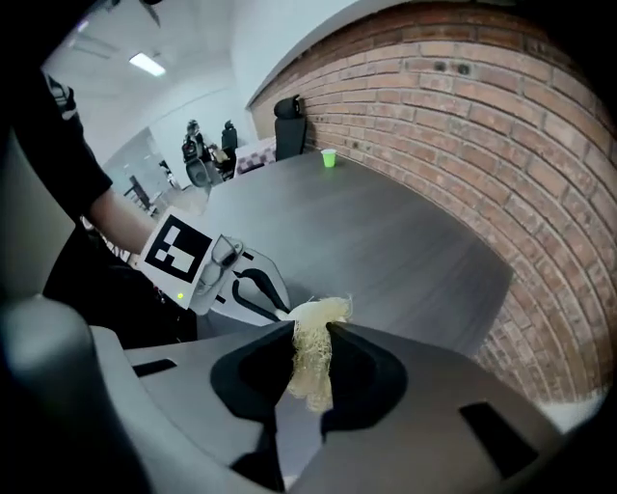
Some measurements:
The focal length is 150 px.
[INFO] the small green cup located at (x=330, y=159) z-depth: 67.2 cm
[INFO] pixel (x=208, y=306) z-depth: 14.6 cm
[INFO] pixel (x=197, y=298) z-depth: 13.9 cm
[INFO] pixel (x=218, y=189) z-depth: 74.3 cm
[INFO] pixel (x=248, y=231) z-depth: 45.6 cm
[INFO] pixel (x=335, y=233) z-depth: 39.6 cm
